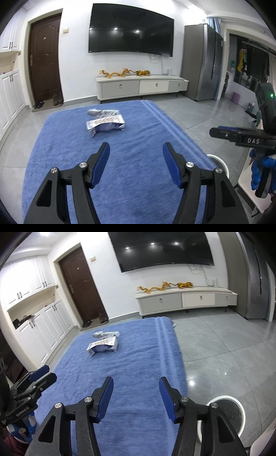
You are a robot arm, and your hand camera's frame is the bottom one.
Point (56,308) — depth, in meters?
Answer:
1.714 meters
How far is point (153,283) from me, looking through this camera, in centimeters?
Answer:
138.2 centimeters
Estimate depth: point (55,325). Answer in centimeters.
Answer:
171.7 centimeters
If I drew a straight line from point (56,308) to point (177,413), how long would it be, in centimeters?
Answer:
264.3 centimeters
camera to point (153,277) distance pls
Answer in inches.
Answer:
51.9 inches
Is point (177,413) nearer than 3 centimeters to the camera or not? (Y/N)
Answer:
N
